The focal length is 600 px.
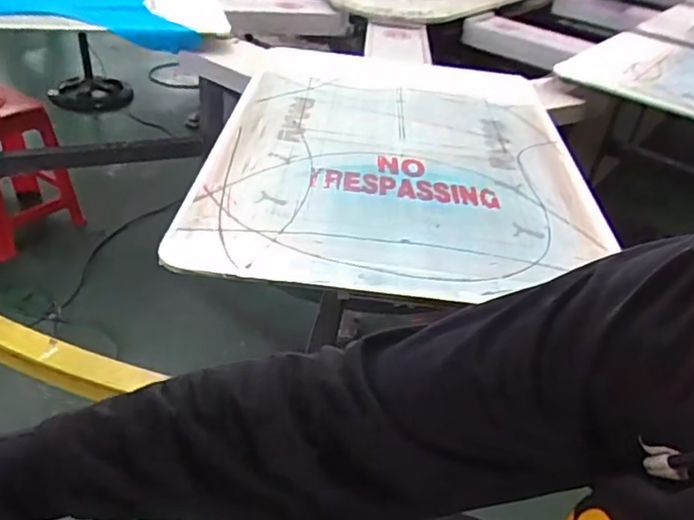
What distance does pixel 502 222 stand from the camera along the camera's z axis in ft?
2.833

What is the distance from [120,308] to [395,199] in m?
1.202

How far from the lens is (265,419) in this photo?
14.90 inches

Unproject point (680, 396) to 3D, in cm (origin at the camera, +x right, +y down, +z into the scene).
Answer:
(13.8, 5.6, 24.9)

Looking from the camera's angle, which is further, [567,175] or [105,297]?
[105,297]

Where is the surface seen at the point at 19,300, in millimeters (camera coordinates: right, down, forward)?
(-957, 118, 1761)

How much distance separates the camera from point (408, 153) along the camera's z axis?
1017mm

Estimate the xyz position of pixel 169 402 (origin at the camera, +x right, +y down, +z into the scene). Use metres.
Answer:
(-0.116, 0.093, 0.392)

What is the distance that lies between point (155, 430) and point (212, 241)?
393 mm

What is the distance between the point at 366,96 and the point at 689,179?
53.70 inches

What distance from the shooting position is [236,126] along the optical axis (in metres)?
1.011

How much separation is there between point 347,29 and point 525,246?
1.181 meters

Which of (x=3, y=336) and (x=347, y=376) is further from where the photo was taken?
(x=3, y=336)

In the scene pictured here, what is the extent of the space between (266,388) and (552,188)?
69.6 cm

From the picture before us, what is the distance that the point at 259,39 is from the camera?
1.751 m

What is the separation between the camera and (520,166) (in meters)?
1.008

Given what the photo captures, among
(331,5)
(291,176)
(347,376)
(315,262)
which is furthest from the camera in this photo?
(331,5)

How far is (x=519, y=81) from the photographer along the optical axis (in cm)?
148.5

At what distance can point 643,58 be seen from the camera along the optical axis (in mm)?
1594

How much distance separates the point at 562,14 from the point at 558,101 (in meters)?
1.019

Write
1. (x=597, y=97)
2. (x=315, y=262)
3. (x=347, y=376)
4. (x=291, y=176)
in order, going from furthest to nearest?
(x=597, y=97) → (x=291, y=176) → (x=315, y=262) → (x=347, y=376)

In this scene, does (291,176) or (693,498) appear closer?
(693,498)

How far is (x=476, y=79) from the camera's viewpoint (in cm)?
137.2
